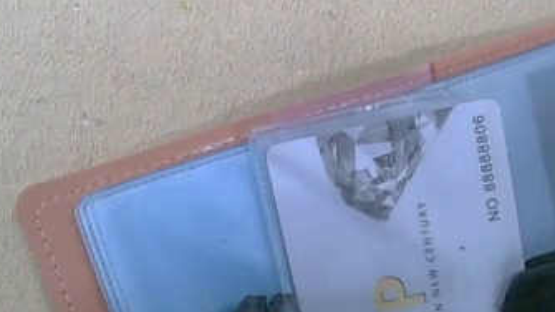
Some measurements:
Prompt: Panning which way, left or right, would be sensible if you want the pale VIP credit card at pixel column 410, row 263 centred in the shot?
a) right
b) left
Response: a)

Prompt: If the camera pans right, will the open reddish-brown leather card holder at pixel column 161, row 271 drift toward the middle of the frame?
a) no
b) yes
Response: a)

Prompt: If the image were rotated by four quarter turns, would the pale VIP credit card at pixel column 410, row 263 sit on the right or left?
a) left
b) right
Response: b)

